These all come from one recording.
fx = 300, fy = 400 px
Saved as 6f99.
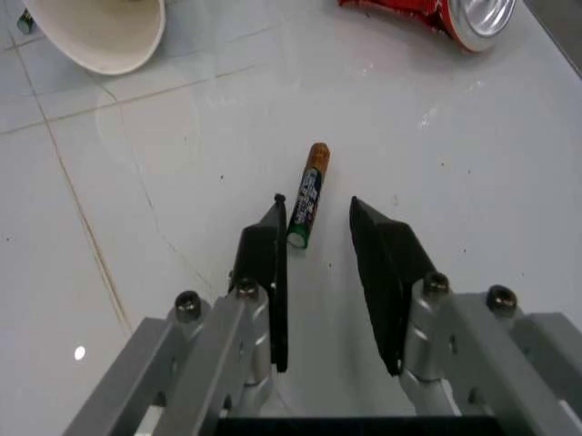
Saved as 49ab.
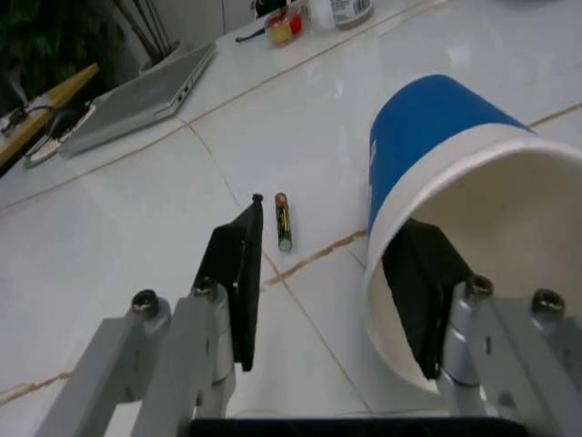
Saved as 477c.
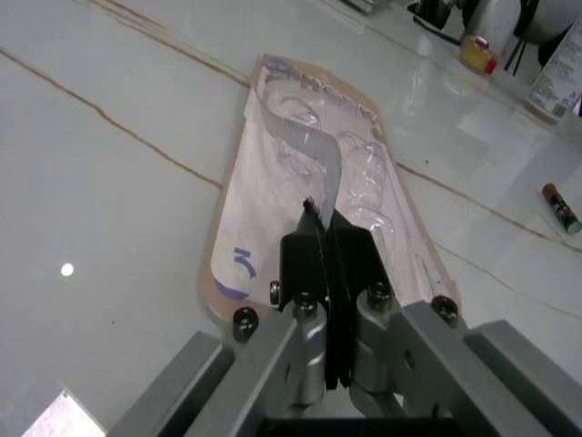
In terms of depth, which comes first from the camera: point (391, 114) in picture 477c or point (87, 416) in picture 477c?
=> Point (87, 416) in picture 477c
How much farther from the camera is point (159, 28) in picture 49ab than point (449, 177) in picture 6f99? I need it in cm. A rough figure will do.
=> 206 centimetres
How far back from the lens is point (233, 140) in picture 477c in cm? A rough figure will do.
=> 17 centimetres
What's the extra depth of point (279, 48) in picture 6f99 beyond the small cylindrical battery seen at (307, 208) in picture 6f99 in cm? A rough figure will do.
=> 8 centimetres
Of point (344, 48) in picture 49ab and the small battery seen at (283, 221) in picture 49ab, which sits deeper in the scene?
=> Point (344, 48) in picture 49ab
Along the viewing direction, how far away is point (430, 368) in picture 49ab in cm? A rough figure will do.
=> 9 centimetres
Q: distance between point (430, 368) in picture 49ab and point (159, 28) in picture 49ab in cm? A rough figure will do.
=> 260 centimetres
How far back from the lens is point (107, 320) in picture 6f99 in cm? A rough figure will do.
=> 12 centimetres
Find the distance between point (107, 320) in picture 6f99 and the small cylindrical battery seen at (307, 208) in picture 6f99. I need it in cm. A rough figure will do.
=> 9 centimetres
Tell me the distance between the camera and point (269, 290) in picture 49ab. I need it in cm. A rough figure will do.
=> 20 centimetres
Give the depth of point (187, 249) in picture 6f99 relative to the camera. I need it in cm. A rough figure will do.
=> 14 centimetres
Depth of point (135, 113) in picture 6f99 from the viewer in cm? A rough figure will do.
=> 19 centimetres
